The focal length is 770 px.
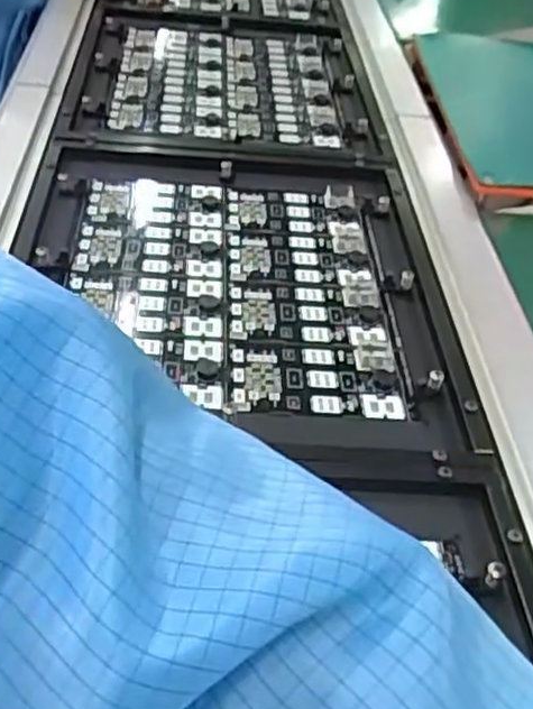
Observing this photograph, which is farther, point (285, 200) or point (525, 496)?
point (285, 200)

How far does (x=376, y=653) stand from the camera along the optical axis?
15.7cm

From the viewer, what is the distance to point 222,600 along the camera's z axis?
150 millimetres

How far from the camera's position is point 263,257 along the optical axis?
1.718 ft

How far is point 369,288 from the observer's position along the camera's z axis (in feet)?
1.669

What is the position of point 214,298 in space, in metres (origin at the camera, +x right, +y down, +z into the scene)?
(-0.033, -0.035, 0.482)

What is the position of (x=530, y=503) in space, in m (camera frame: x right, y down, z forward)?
(0.126, 0.071, 0.381)

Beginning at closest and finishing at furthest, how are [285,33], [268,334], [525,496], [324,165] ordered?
1. [525,496]
2. [268,334]
3. [324,165]
4. [285,33]

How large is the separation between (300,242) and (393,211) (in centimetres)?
8.6

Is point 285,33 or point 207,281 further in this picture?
point 285,33

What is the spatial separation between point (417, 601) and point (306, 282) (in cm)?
36.4

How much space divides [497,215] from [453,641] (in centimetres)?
47.3

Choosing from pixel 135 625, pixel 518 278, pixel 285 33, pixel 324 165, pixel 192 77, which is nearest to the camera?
pixel 135 625

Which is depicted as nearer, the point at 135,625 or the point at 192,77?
the point at 135,625

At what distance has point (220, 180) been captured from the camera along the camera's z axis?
591 millimetres

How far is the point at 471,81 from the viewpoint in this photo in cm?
86.5

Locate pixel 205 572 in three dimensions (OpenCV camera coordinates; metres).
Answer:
(-0.012, 0.043, 0.156)

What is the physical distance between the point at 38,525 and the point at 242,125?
0.562m

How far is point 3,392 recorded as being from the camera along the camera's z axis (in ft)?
0.511

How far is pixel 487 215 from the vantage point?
23.01 inches

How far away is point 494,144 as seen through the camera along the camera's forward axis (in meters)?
0.892

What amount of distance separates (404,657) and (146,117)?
58.9 cm

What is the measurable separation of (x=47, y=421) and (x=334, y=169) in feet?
1.642
